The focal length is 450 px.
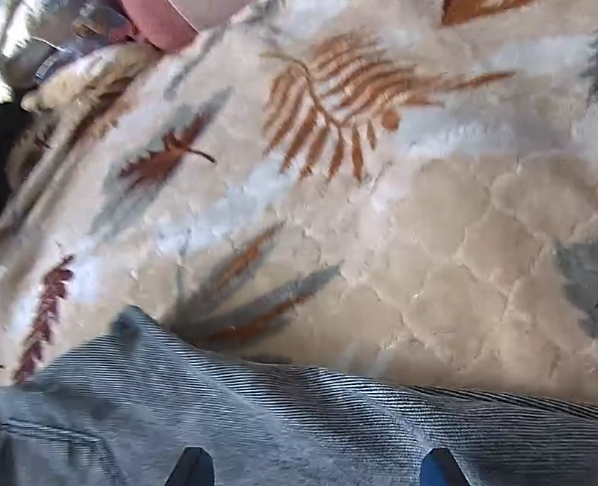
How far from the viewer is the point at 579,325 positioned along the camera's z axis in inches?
5.05

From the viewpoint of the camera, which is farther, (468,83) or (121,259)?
(121,259)

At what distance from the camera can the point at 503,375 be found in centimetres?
13.5

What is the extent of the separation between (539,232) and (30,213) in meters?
0.511

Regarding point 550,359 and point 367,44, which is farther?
point 367,44

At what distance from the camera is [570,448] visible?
0.341 ft

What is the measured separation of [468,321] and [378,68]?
0.552ft

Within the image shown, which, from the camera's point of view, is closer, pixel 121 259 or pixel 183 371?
pixel 183 371

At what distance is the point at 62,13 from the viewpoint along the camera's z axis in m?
0.521

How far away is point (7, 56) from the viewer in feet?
1.855

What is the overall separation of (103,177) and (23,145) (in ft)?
1.213

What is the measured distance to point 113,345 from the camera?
215 millimetres

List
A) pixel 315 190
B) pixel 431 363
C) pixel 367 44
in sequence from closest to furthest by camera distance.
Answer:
pixel 431 363 → pixel 315 190 → pixel 367 44

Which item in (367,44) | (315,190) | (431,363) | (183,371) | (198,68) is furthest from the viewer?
(198,68)

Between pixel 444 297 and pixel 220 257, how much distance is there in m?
0.130

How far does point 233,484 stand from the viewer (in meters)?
0.158

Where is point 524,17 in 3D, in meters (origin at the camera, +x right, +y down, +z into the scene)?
(0.132, -0.146, 0.225)

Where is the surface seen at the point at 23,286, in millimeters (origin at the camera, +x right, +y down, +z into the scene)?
(-271, 29, 379)

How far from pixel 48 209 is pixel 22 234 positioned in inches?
1.56

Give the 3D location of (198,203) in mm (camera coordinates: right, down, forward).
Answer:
(-64, -27, 284)

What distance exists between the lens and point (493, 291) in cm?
14.8

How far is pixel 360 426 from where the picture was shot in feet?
0.455

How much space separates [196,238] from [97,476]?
14.8 centimetres
